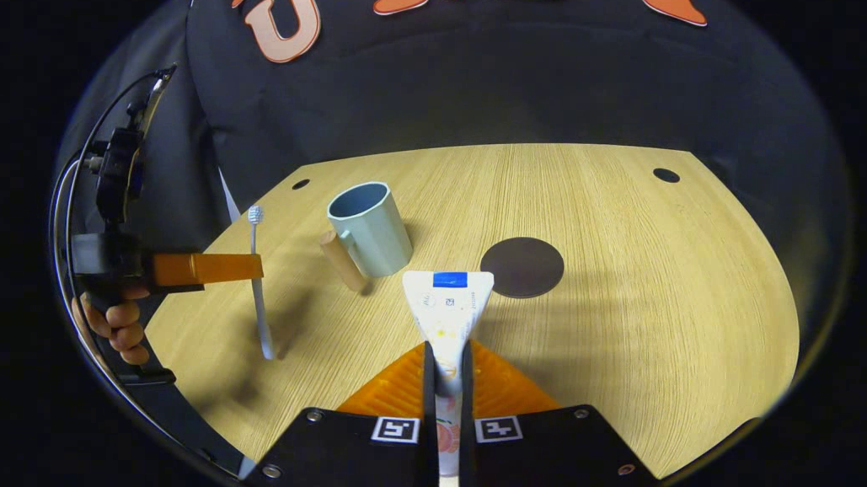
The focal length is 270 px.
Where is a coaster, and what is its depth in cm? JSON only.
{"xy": [521, 266], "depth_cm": 29.2}
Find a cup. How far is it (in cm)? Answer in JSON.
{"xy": [371, 226], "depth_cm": 28.2}
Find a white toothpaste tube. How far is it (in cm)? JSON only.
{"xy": [449, 303], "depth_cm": 14.2}
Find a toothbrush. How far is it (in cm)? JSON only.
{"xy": [263, 328], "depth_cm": 23.8}
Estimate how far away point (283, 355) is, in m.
0.25
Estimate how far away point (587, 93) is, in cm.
42.6
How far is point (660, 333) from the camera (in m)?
0.18
